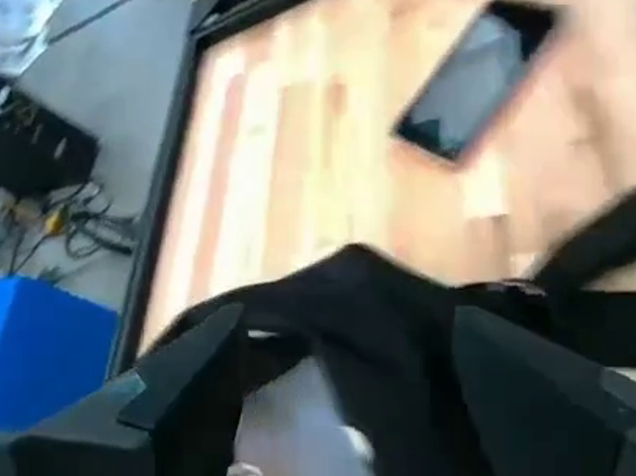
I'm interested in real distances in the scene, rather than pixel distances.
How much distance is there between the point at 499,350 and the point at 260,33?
60.4cm

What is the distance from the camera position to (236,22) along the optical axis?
2.063ft

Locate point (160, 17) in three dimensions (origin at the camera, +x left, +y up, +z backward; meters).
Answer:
(0.868, 1.210, -2.755)

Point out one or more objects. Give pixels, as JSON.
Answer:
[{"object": "black rim fabric", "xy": [383, 314]}]

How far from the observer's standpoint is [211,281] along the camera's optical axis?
49.3 cm

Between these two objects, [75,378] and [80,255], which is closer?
[75,378]

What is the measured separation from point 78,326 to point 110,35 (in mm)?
2190

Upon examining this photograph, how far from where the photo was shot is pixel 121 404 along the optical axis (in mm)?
61

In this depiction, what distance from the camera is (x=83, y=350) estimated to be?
1.504 metres

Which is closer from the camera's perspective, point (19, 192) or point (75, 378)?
point (75, 378)

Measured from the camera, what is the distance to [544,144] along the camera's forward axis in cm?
37.0

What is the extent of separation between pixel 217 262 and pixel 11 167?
233.8 cm

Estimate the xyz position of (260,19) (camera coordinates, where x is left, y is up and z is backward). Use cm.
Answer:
(7.1, 26.9, -62.1)

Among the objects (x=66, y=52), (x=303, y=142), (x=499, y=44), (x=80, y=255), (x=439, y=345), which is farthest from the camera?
(x=66, y=52)

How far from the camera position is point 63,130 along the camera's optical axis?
2.373 m

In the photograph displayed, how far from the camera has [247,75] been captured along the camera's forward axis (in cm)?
59.5

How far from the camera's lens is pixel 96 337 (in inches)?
60.75

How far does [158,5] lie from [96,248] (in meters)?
1.503
